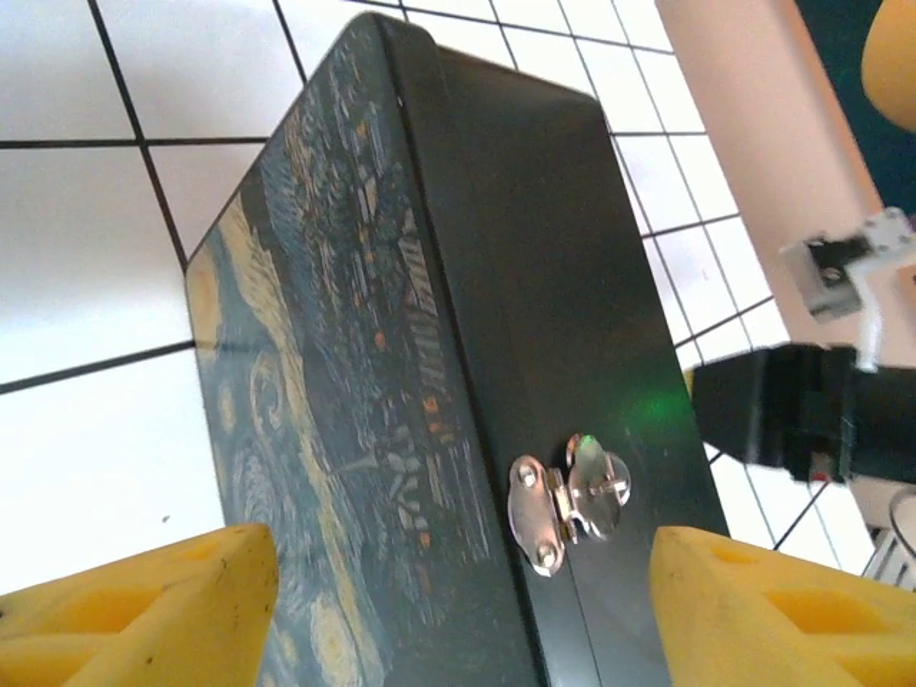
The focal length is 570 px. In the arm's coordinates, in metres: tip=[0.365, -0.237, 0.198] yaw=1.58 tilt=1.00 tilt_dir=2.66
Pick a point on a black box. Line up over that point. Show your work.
Black box: at (473, 286)
Spot straight below the gripper: (193, 559)
Offset right in the picture ≈ 0.009 m
Offset up in the picture ≈ 0.055 m
Picture right, in the arm's axes = (cos(yaw), sin(yaw)) = (cos(1.58), sin(1.58)) = (-0.009, 1.000)
Picture up, in the arm's axes = (-sin(yaw), cos(yaw)) = (-1.000, -0.009)
Move = offset right · picture right + offset up · picture up = 0.009 · (-0.009, 1.000) + 0.055 · (-1.000, -0.009) = (-0.055, 0.009) m
New position = tip + move = (0.365, -0.237) + (-0.055, 0.009) = (0.310, -0.228) m
Distance to move = √((-0.055)² + 0.009²) = 0.056 m
Lined up before moving (within 0.02 m)? 0.056 ≥ 0.02, so no
